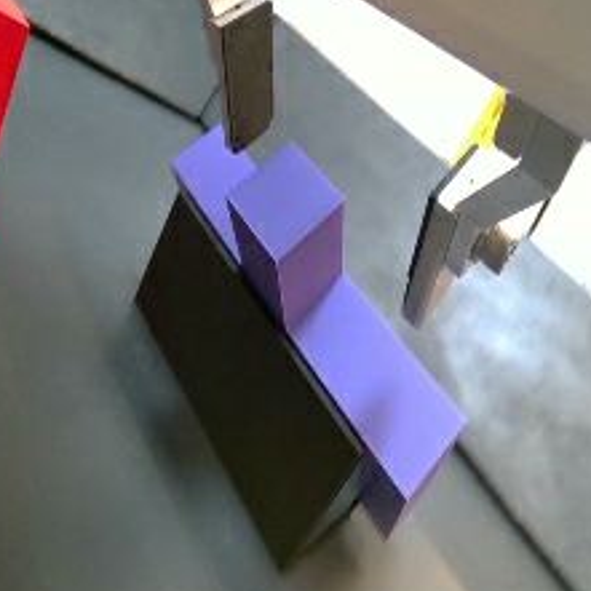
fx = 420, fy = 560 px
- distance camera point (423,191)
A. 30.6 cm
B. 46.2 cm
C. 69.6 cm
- B
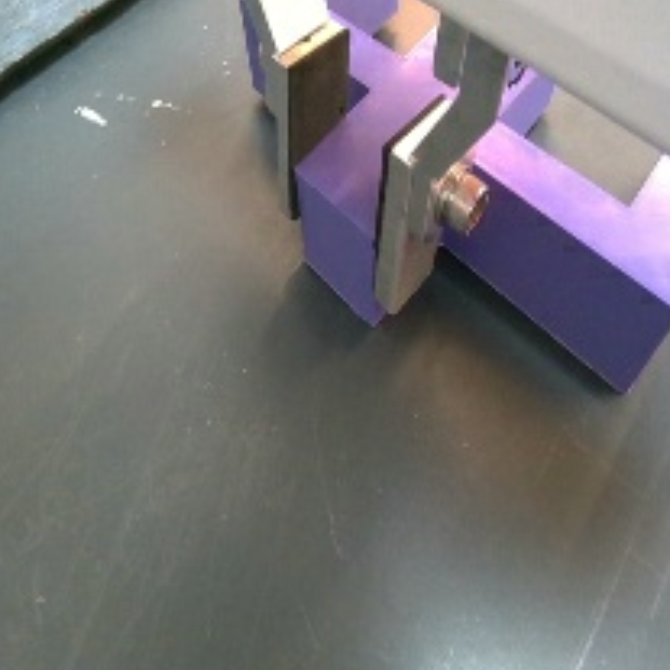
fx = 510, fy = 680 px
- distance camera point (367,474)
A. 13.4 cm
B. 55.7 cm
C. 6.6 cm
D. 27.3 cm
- A
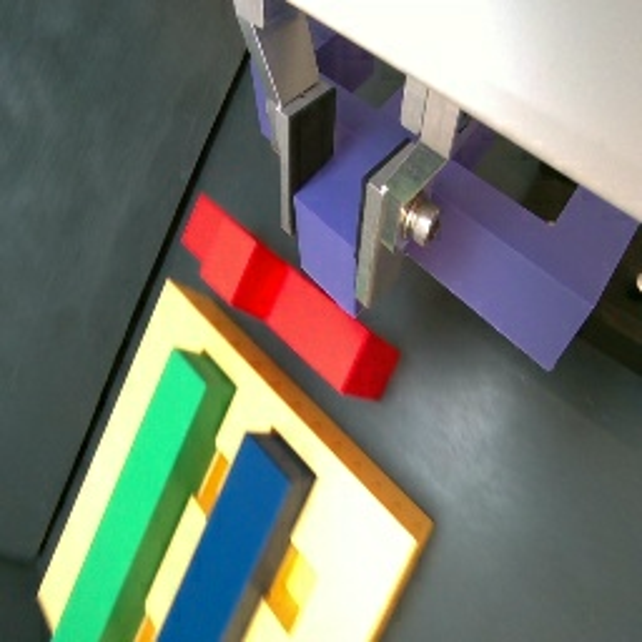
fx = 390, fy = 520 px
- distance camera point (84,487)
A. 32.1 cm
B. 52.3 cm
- A
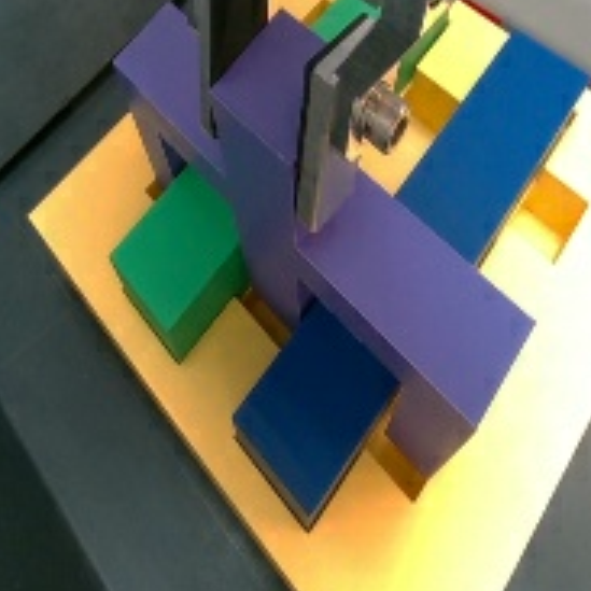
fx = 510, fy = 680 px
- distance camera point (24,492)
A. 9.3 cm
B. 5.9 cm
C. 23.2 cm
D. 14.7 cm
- C
